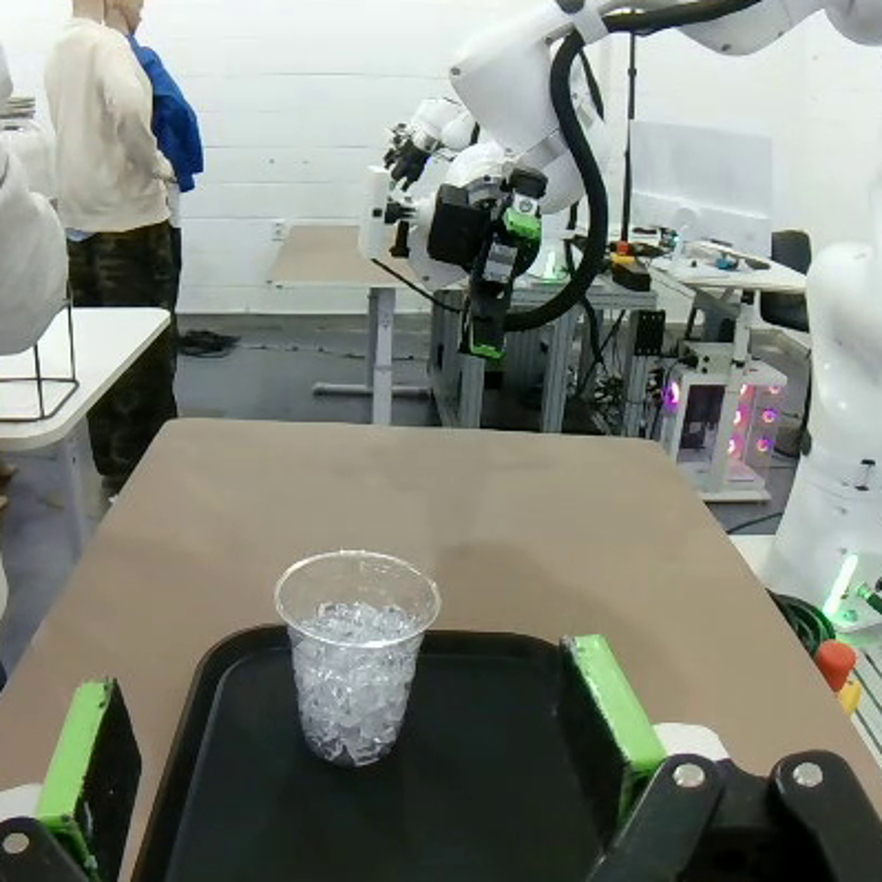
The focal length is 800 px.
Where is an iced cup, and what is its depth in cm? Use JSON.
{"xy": [354, 653], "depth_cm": 39.8}
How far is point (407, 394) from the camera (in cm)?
320.0
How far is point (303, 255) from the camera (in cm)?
259.3
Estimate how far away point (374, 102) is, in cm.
371.5
